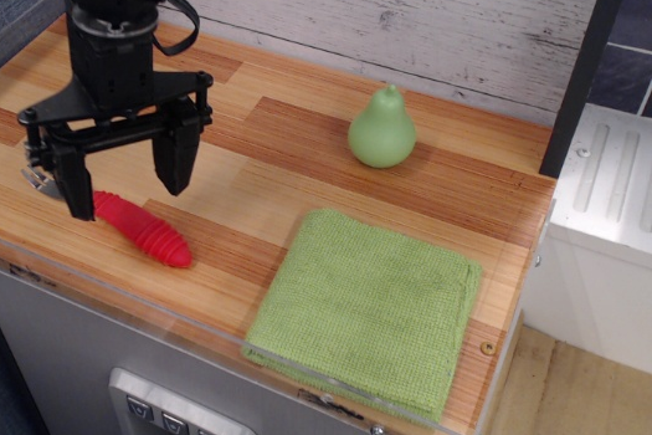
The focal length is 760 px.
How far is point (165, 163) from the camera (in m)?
0.425
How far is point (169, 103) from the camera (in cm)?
40.7
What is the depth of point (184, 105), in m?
0.400
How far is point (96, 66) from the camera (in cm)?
35.5
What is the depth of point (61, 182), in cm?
37.9
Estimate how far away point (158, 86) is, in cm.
39.2
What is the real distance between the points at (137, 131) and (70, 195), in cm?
4.8
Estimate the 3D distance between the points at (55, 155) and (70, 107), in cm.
2.5
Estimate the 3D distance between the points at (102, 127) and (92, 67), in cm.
3.9
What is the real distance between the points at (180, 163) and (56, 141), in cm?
7.1
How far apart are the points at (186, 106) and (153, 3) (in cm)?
6.4
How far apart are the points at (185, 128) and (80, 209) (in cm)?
7.0
